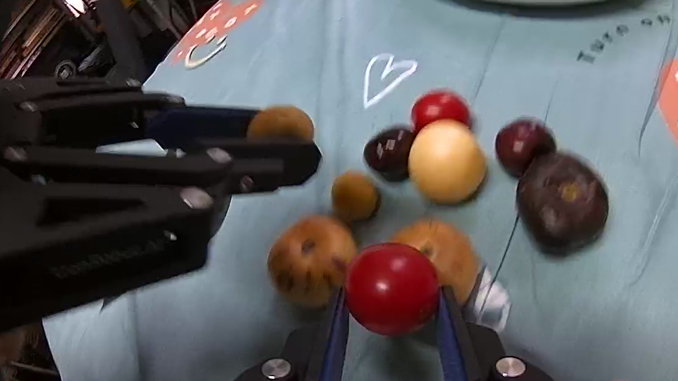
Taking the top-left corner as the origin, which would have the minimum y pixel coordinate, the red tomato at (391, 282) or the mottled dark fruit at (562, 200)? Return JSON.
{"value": "the mottled dark fruit"}
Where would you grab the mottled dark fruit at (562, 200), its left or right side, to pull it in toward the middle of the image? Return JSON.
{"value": "left"}
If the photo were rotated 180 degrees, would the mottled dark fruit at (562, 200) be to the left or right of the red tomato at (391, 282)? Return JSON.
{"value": "left"}
